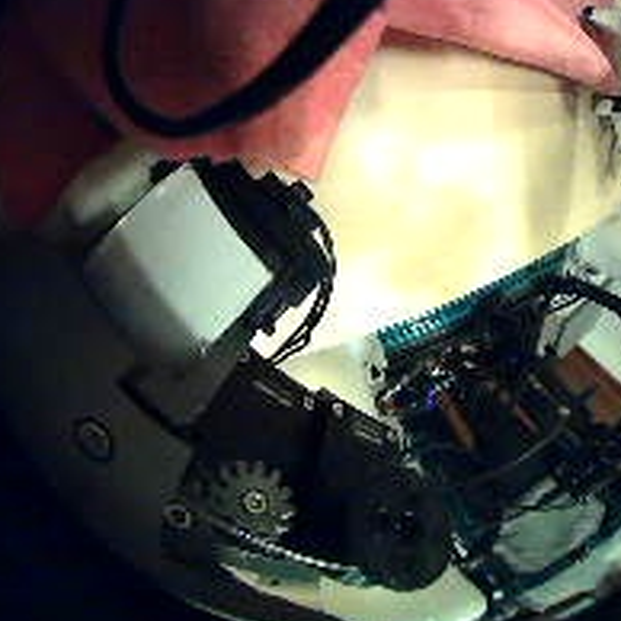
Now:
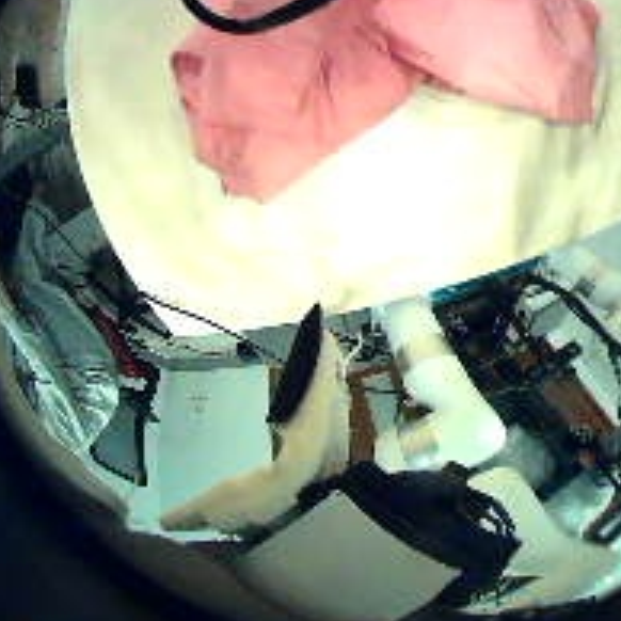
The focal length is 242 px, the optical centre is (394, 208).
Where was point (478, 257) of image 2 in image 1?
[436, 265]
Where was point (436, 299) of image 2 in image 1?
[391, 346]
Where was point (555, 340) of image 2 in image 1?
[589, 344]
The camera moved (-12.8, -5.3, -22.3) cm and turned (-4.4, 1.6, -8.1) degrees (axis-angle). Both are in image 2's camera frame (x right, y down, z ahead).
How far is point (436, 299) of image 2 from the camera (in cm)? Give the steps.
Same point in image 1: (391, 346)
Lens distortion: too large to triangulate
Estimated depth ~ 51.3 cm
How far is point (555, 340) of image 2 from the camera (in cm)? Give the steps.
Same point in image 1: (589, 344)
Lens distortion: too large to triangulate
Estimated depth ~ 142.1 cm
